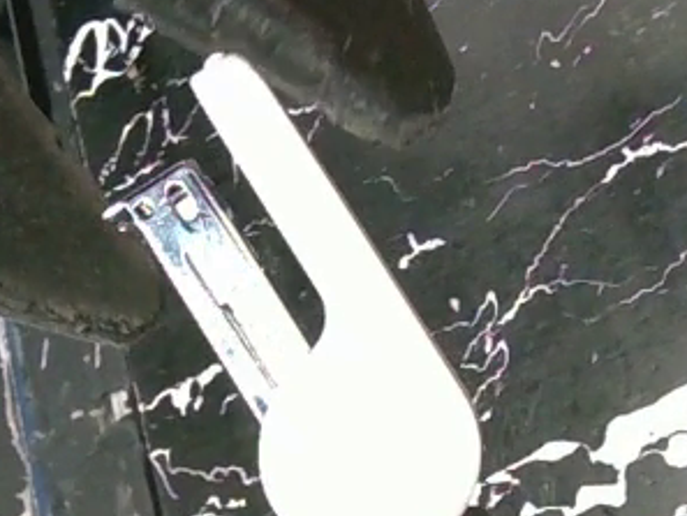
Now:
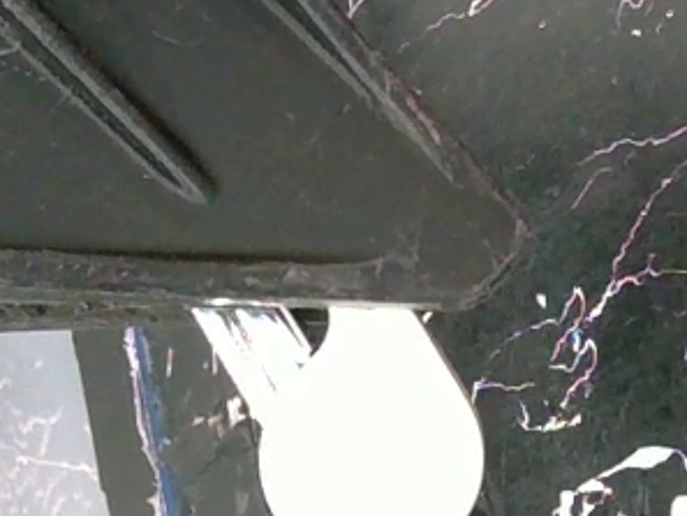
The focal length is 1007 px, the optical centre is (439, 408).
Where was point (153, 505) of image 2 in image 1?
[23, 500]
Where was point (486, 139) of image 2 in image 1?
[404, 151]
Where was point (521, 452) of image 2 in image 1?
hidden
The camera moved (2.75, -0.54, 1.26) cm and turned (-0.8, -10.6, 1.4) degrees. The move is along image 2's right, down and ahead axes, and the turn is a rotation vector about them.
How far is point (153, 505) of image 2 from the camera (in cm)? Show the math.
Same point in image 1: (23, 500)
Lens distortion: small
Without the rotation = (23, 500) rotated by (0.8, 10.6, -1.4) degrees = (230, 488)
Disparity in x = 230 − 153 = 77 px
Pixels from centre = 230 − 439 = -209 px
Depth = (focal length × move right − pixels from centre × move ahead) / disparity = (1007 × 2.75 − (-209) × 1.26) / 77 = (2769.25 − (-263.34)) / 77 = 3032.59 / 77 = 39.4 cm
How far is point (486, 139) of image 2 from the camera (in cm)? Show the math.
Same point in image 1: (404, 151)
Lens distortion: small
Without the rotation = (404, 151) rotated by (0.8, 10.6, -1.4) degrees = (585, 132)
Disparity in x = 585 − 486 = 99 px
Pixels from centre = 585 − 439 = 146 px
Depth = (focal length × move right − pixels from centre × move ahead) / disparity = (1007 × 2.75 − 146 × 1.26) / 99 = (2769.25 − 183.96) / 99 = 2585.29 / 99 = 26.1 cm
